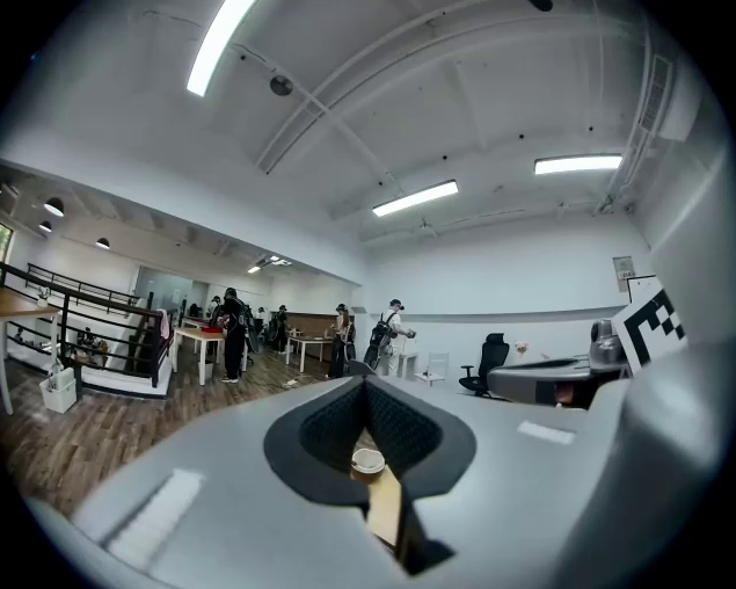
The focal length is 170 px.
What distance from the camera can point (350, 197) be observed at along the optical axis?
3135 millimetres

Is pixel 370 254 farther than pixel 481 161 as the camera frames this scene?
Yes

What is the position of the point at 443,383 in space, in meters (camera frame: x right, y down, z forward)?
(1.437, 1.694, 2.998)

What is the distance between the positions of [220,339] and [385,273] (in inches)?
140.46

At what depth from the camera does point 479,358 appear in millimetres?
2755

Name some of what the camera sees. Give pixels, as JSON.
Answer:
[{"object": "white cup", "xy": [368, 462]}]

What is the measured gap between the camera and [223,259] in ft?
15.76

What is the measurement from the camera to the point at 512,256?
2606 millimetres

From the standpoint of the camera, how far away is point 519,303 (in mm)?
2452

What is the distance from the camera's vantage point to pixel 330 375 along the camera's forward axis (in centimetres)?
364.3

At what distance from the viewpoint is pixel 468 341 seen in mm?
2921

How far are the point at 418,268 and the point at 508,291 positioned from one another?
1.80m

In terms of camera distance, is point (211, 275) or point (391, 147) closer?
point (391, 147)

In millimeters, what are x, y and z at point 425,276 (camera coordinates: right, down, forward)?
(1211, -375, 3549)

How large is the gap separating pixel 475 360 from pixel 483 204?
2.90 m

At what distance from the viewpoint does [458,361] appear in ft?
9.68

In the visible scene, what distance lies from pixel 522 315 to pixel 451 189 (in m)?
2.40

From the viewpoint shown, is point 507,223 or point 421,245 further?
point 421,245
